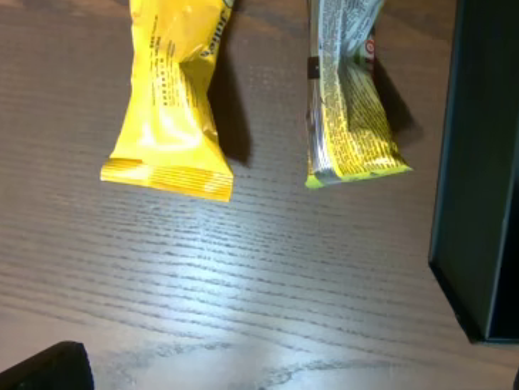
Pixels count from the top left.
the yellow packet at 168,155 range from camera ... 21.9 centimeters
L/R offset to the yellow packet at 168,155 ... Left: 6.2 centimeters
